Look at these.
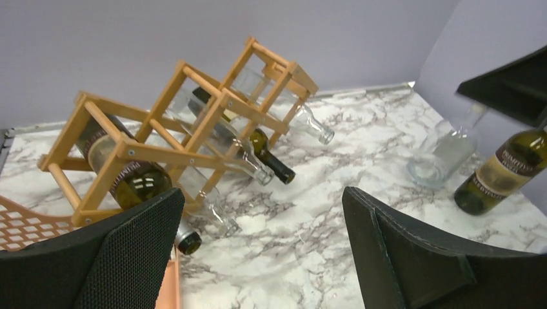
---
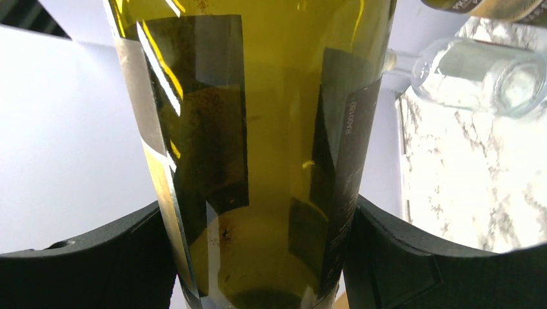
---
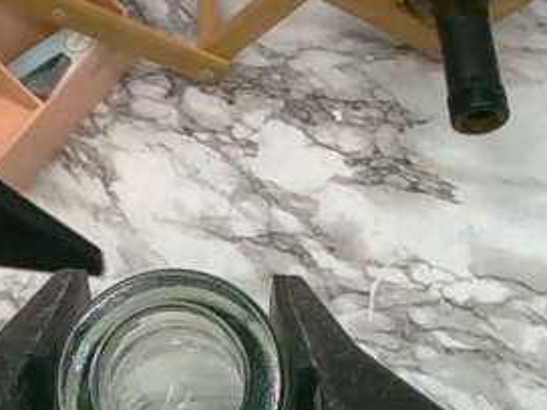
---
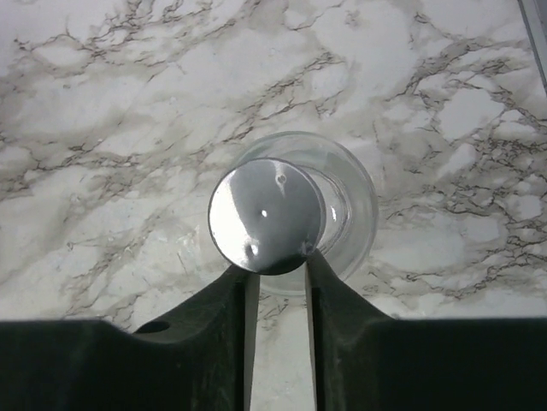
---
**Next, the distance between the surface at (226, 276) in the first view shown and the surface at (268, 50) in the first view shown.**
406 mm

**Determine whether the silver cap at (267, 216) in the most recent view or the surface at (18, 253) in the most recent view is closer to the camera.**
the silver cap at (267, 216) in the most recent view

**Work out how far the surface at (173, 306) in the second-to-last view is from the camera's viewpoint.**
117 mm

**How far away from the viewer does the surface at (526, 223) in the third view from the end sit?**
367 mm

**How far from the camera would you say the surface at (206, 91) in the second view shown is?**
58 mm

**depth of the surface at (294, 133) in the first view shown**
720 mm

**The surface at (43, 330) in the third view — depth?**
114 mm

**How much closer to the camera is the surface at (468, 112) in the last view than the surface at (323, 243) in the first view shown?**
208 mm

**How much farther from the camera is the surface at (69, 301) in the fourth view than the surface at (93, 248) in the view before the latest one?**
95 mm

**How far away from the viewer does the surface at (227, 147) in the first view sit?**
478 mm

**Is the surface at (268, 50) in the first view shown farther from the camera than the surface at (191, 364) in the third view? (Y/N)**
Y

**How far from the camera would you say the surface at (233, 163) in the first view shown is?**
459 mm

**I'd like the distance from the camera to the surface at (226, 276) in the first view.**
467 mm

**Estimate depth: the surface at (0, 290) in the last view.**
372 mm

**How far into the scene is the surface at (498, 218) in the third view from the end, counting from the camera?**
409 mm

